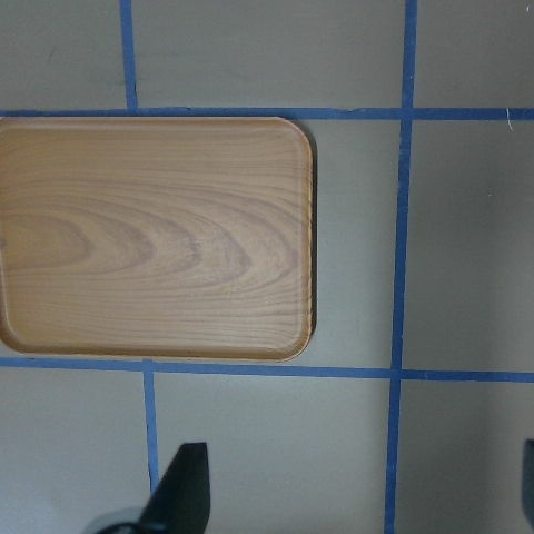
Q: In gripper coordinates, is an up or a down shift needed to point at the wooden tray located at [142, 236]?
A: up
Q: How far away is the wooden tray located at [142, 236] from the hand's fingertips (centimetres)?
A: 37.6
